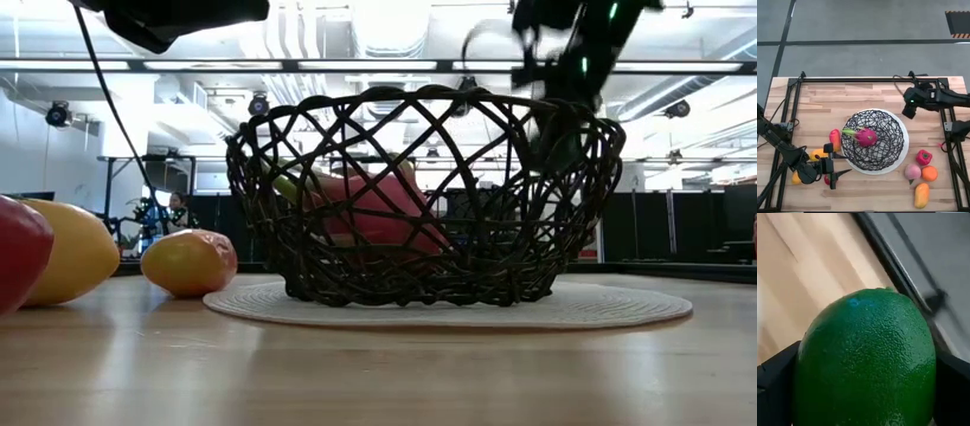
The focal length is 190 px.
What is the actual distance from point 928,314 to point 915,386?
1.007 ft

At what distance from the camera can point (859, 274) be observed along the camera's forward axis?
330 millimetres

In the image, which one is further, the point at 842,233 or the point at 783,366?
the point at 842,233

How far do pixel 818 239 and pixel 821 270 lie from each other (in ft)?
0.18

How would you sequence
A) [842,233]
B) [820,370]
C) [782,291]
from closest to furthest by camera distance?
[820,370]
[782,291]
[842,233]

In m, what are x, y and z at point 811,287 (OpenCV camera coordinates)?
(-0.080, -0.049, 0.285)

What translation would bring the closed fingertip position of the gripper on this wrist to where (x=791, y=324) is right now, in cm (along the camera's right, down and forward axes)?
(-10.0, -1.2, 14.9)

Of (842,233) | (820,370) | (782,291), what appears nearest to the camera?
(820,370)

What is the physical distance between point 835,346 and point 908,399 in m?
0.03

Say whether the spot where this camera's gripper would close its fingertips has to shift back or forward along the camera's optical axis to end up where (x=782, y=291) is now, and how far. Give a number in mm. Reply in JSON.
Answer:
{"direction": "forward", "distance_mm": 154}

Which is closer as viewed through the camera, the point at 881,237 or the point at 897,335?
the point at 897,335

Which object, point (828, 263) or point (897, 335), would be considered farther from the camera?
point (828, 263)

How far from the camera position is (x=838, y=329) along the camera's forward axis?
0.231ft

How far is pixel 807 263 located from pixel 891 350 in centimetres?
26.2

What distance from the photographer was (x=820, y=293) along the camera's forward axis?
0.950 ft

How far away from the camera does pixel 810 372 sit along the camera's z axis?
6.8 centimetres

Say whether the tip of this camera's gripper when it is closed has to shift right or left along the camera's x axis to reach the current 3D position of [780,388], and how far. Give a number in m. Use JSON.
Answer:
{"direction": "left", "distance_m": 0.029}

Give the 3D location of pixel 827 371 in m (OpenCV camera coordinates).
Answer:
(-0.013, 0.018, 0.066)

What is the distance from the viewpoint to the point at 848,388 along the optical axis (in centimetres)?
6.5

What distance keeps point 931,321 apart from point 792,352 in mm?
318

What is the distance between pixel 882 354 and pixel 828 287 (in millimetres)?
246

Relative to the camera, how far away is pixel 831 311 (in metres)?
0.08

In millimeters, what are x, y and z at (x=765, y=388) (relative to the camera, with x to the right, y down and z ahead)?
(-30, 21, 56)

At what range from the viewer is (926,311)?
35.9 cm

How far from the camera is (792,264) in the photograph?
0.919 feet

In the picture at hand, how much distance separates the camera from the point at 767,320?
24.5cm

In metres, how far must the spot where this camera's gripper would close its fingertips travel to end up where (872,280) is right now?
0.25
